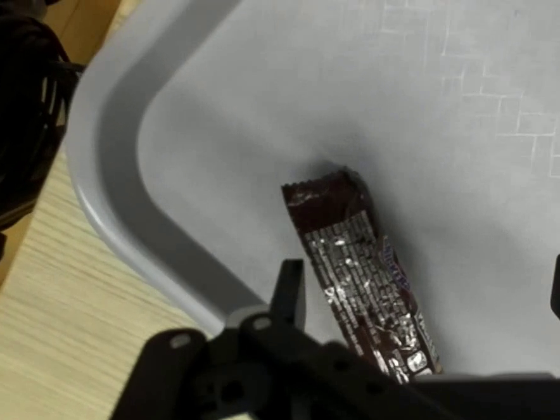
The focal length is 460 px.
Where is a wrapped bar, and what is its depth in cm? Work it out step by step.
Location: (363, 279)
Edge pixels: (324, 294), (398, 262)
Apparent size = sqrt((398 - 324)**2 + (294 - 262)**2) = 81 px
Actual size ~ 3.4 cm
Depth = focal length * actual size / apparent size = 460 * 3.4 / 81 = 19.3 cm
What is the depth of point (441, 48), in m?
0.180
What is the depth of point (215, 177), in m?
0.194
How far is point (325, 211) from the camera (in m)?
0.167
